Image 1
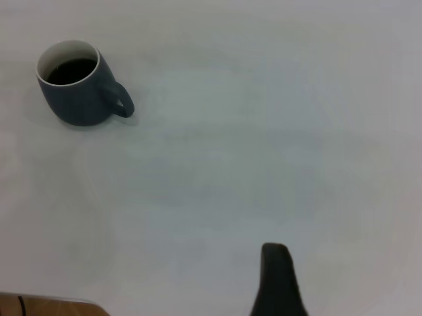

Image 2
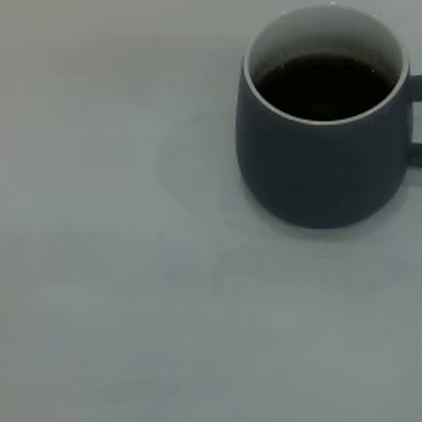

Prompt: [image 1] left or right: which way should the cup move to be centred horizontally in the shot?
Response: Right.

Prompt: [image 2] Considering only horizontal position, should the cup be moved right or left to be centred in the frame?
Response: Left.

